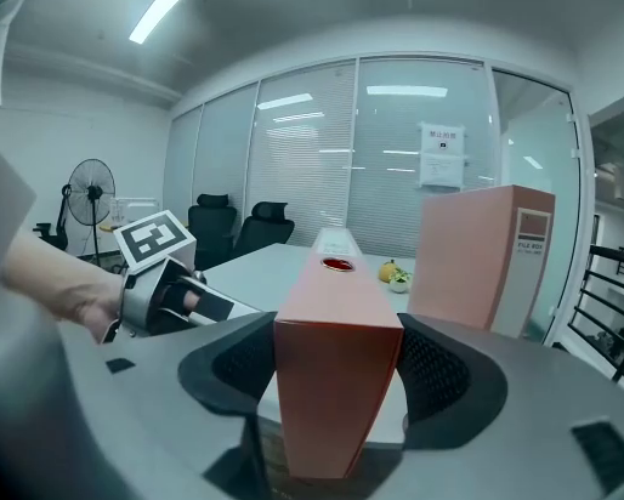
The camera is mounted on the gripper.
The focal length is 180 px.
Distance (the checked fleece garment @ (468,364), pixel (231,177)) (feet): Not found
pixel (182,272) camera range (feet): 0.5
